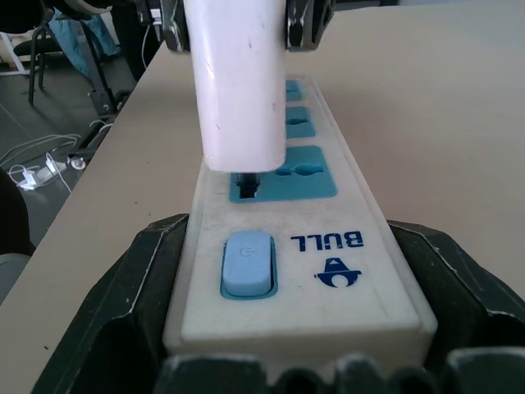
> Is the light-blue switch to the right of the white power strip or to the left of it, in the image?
left
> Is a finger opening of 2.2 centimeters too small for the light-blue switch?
nope
